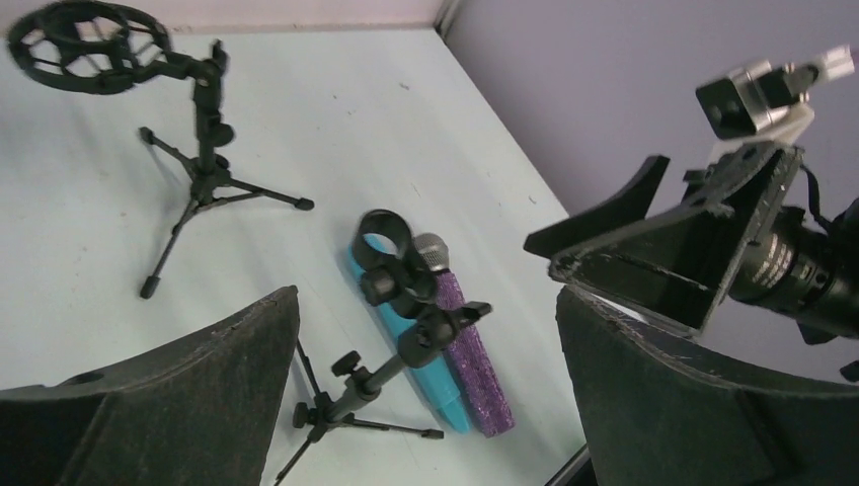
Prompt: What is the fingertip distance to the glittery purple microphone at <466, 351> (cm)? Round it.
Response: About 35 cm straight-line.

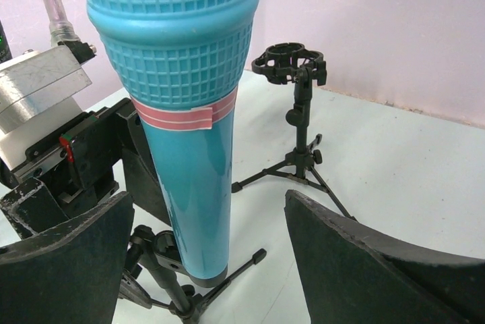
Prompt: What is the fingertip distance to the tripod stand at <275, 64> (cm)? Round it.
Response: About 30 cm straight-line.

